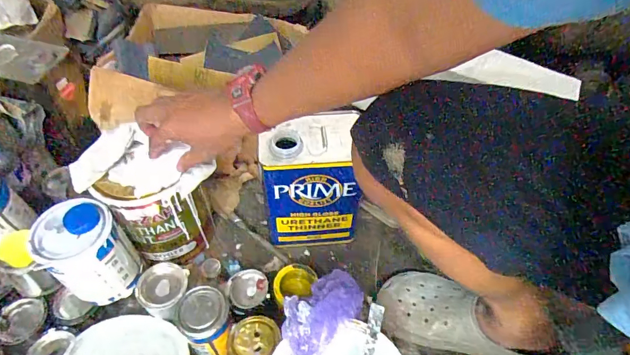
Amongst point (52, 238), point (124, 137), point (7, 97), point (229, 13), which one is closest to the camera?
point (52, 238)

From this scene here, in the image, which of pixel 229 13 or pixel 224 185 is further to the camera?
pixel 229 13

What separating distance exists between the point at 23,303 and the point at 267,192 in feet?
1.342

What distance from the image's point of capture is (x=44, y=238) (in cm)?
51.8

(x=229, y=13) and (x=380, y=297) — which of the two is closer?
(x=380, y=297)

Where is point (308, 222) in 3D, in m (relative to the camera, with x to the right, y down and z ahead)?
(-0.011, 0.078, 0.680)

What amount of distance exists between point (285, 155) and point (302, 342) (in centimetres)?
24.8

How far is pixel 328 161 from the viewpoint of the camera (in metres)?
0.564

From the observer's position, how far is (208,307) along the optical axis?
545 millimetres

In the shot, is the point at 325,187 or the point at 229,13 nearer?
the point at 325,187

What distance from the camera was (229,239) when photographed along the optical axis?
76.7 cm

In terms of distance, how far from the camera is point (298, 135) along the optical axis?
587mm

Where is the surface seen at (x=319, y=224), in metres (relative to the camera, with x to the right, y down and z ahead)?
(0.008, 0.081, 0.688)

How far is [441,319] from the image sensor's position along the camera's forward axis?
60.8 cm

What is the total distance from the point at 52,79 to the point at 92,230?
1.092 ft

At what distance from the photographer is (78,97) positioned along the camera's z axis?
2.374ft

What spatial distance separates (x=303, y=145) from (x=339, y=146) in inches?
2.13

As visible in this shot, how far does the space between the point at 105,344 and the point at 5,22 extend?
0.635m

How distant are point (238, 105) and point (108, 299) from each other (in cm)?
37.6

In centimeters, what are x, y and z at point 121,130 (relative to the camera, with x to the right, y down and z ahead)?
(-29.1, -7.0, 58.7)

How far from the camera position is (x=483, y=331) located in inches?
22.98

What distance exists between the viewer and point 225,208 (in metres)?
0.775

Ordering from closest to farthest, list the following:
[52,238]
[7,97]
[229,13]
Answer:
[52,238]
[7,97]
[229,13]
